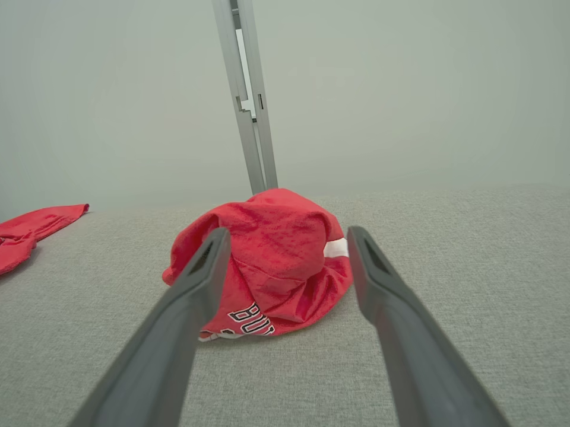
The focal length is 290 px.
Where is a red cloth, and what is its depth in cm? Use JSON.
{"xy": [287, 283], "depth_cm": 23.0}
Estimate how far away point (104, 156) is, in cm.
83.0
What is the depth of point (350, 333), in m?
0.24
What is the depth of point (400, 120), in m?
0.68
